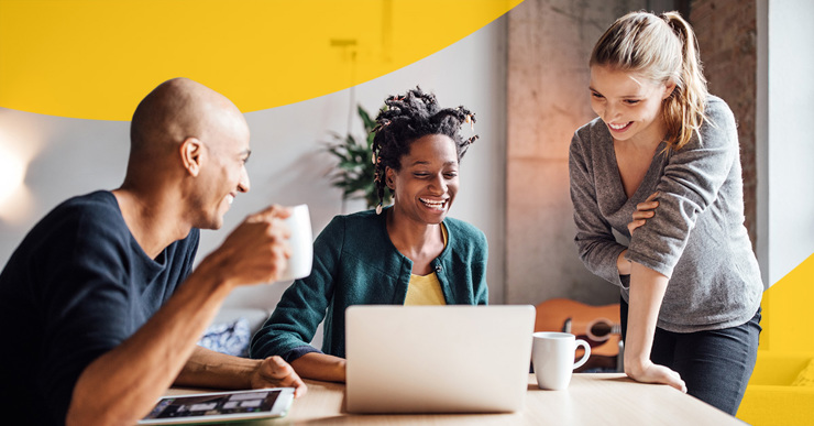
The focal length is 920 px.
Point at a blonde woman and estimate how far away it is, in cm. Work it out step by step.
Pixel: (669, 210)
Endpoints: (629, 15), (708, 402)
Size in the image = sqrt((708 - 629)**2 + (402 - 15)**2) = 395 px
Physical size ~ 75.0 cm
Depth = focal length * physical size / size in the image = 920 * 75.0 / 395 = 174.7 cm
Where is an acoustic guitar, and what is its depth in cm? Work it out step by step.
Pixel: (584, 327)
Endpoints: (539, 304), (618, 347)
Size in the image = sqrt((618 - 539)**2 + (347 - 304)**2) = 90 px
Physical size ~ 35.3 cm
Depth = focal length * physical size / size in the image = 920 * 35.3 / 90 = 360.8 cm
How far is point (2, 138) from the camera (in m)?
3.62
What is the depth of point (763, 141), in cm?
308.4
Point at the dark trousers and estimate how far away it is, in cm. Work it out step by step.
Pixel: (708, 359)
Endpoints: (622, 331), (750, 372)
Size in the image = sqrt((750 - 622)**2 + (372 - 331)**2) = 134 px
Physical size ~ 25.8 cm
Depth = focal length * physical size / size in the image = 920 * 25.8 / 134 = 177.1 cm
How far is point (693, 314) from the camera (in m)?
1.79
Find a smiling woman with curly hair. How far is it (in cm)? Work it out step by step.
Pixel: (387, 240)
Endpoints: (299, 372), (471, 112)
Size in the image = sqrt((471 - 299)**2 + (372 - 112)**2) = 312 px
Physical size ~ 68.7 cm
Depth = focal length * physical size / size in the image = 920 * 68.7 / 312 = 202.6 cm
